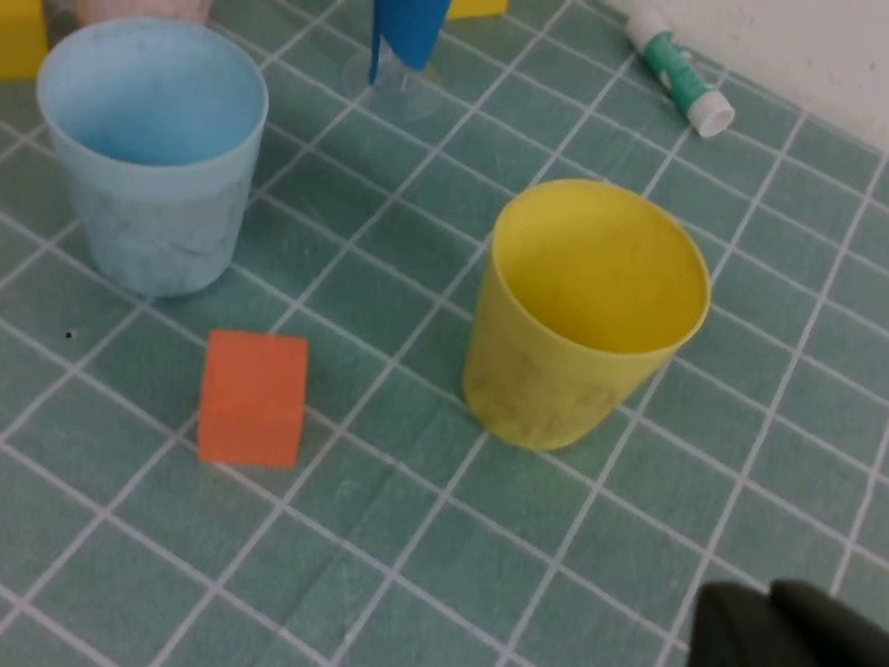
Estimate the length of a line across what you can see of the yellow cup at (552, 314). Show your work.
Physical size ≈ 10.3 cm
Endpoints: (465, 399), (662, 210)
Apparent size = √((662 − 465)² + (399 − 210)²) = 273 px
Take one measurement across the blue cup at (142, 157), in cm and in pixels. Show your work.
Physical size ≈ 7.4 cm
Endpoints: (68, 184), (265, 115)
Apparent size = √((265 − 68)² + (184 − 115)²) = 209 px
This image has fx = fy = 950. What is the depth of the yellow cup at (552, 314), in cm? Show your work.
Depth = focal length × physical size ÷ apparent size = 950 × 10.3 ÷ 273 = 35.8 cm
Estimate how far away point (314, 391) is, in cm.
38.5
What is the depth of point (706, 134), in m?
0.521
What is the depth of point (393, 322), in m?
0.411
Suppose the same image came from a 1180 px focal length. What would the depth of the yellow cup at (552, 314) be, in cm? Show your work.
Depth = focal length × physical size ÷ apparent size = 1180 × 10.3 ÷ 273 = 44.5 cm
